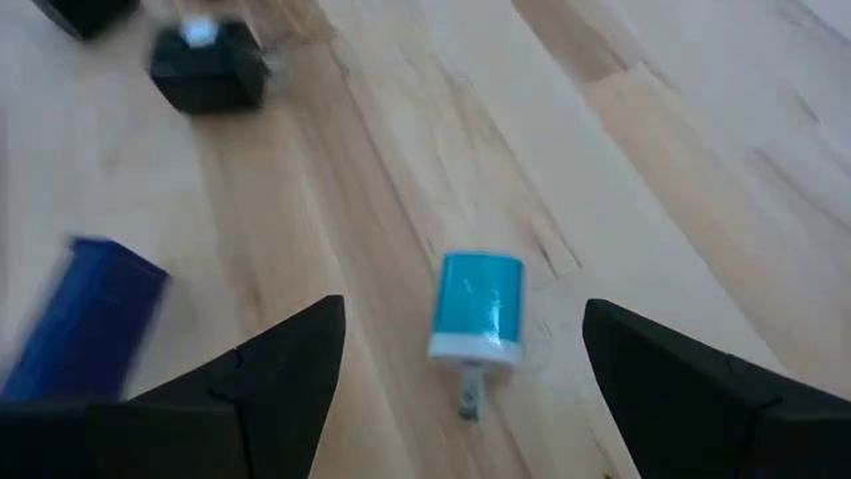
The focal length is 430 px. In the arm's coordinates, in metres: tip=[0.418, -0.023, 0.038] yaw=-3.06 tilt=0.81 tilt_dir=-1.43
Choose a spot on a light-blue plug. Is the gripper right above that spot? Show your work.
Light-blue plug: at (482, 296)
Going straight down, the gripper lands at: (465, 337)
Error right in the image ≈ 0.006 m
Error up in the image ≈ 0.013 m
Image right, in the arm's axes = (cos(yaw), sin(yaw)) = (cos(-3.06), sin(-3.06)) = (-0.997, -0.082)
Image up, in the arm's axes = (-sin(yaw), cos(yaw)) = (0.082, -0.997)
Move = error right * image right + error up * image up = 0.006 * (-0.997, -0.082) + 0.013 * (0.082, -0.997) = (-0.005, -0.013) m
New position = tip + move = (0.418, -0.023) + (-0.005, -0.013) = (0.413, -0.036) m
Length of the move = sqrt((-0.005)^2 + (-0.013)^2) = 0.014 m
Lined up (within 0.02 m)? 0.014 < 0.02, so yes
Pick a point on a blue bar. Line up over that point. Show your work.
Blue bar: at (99, 319)
Going straight down, the gripper lands at: (465, 337)
Error right in the image ≈ -0.121 m
Error up in the image ≈ 0.007 m
Image right, in the arm's axes = (cos(yaw), sin(yaw)) = (cos(-3.06), sin(-3.06)) = (-0.997, -0.082)
Image up, in the arm's axes = (-sin(yaw), cos(yaw)) = (0.082, -0.997)
Move = error right * image right + error up * image up = -0.121 * (-0.997, -0.082) + 0.007 * (0.082, -0.997) = (0.121, 0.003) m
New position = tip + move = (0.418, -0.023) + (0.121, 0.003) = (0.539, -0.020) m
Length of the move = sqrt(0.121^2 + 0.003^2) = 0.121 m
Lined up to begin with (within 0.02 m)? 0.121 >= 0.02, so no
